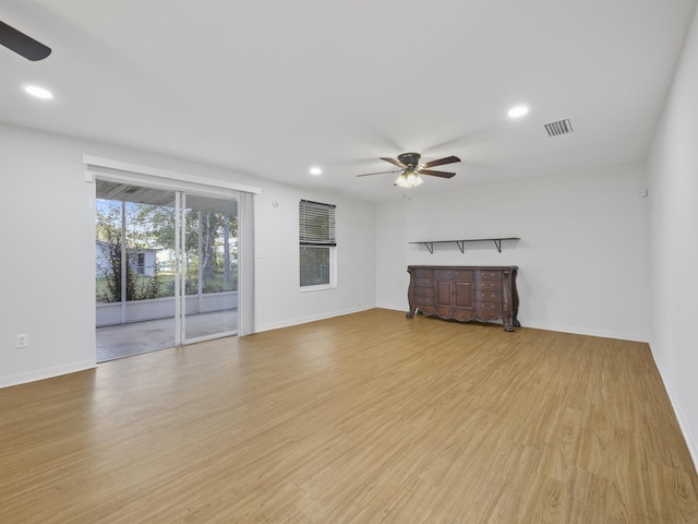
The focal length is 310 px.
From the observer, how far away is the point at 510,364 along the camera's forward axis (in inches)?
135

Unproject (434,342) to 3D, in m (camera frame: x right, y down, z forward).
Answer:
(1.20, 1.12, 4.31)

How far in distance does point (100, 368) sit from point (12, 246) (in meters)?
1.49

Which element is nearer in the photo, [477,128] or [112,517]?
[112,517]

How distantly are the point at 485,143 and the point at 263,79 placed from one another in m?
2.55

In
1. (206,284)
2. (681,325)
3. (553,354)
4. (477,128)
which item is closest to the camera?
(681,325)

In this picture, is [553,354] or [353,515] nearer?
[353,515]

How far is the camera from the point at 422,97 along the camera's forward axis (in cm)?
254

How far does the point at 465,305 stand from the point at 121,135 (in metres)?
5.31

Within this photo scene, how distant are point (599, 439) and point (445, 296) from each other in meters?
3.63

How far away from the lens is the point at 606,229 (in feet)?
14.8

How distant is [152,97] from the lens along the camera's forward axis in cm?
251

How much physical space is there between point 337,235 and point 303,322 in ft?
6.29

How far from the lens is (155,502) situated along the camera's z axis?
151 cm

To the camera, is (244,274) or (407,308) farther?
(407,308)

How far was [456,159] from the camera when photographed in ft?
11.2

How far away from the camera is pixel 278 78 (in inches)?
88.7

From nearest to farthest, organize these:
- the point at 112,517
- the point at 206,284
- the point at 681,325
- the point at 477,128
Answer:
the point at 112,517, the point at 681,325, the point at 477,128, the point at 206,284

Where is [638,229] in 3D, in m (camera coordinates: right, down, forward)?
(4.03, -0.45, 4.29)

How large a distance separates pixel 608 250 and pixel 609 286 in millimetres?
525

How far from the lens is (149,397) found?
2.68 metres

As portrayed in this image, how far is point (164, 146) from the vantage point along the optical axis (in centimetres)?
359

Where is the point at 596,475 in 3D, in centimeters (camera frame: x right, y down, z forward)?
(135, 116, 168)
